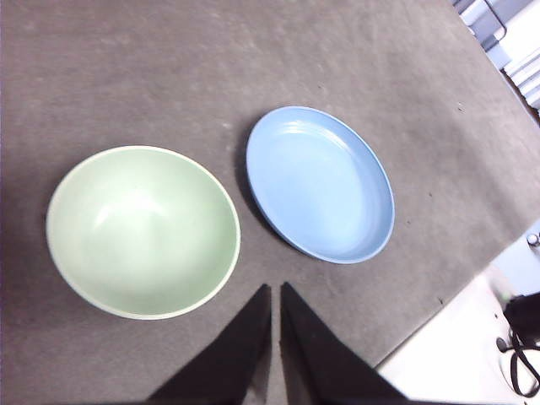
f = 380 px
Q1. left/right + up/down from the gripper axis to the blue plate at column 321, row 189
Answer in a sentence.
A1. Move the gripper 53 mm to the right and 72 mm down.

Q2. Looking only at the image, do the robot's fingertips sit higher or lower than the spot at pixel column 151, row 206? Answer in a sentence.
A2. In the image, the robot's fingertips appear lower than the spot at pixel column 151, row 206.

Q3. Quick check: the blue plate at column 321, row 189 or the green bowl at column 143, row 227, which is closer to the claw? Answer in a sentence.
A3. That would be the green bowl.

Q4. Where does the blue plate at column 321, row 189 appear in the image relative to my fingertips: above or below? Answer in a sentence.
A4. The blue plate at column 321, row 189 appears above the fingertips in the image.

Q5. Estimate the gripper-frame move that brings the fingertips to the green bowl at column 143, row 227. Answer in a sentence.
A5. Using the gripper's own axes, the move from the fingertips to the green bowl at column 143, row 227 is 116 mm to the left, 66 mm down and 200 mm forward.

